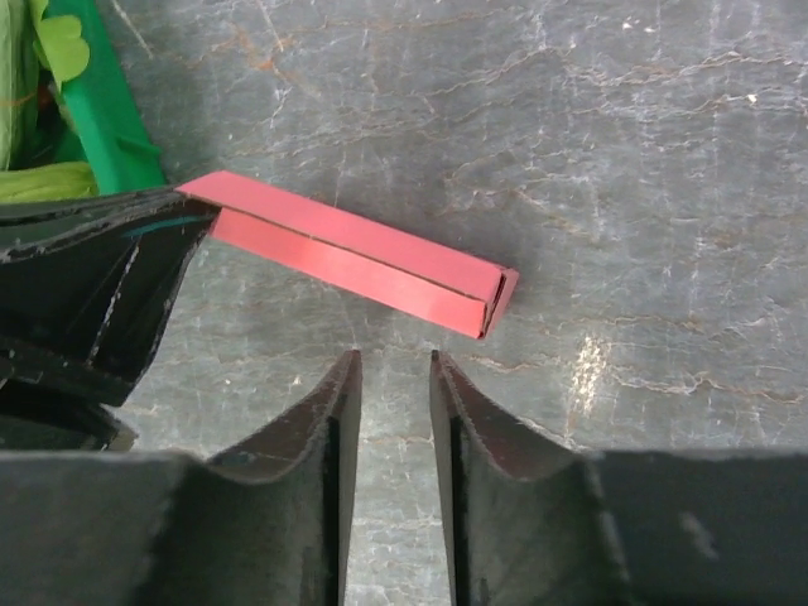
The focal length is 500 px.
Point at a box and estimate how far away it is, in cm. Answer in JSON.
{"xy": [458, 291], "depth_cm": 17.5}
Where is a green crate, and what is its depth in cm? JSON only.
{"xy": [114, 142], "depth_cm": 24.6}
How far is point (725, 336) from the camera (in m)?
0.229
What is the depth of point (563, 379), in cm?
24.8
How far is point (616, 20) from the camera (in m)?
0.235
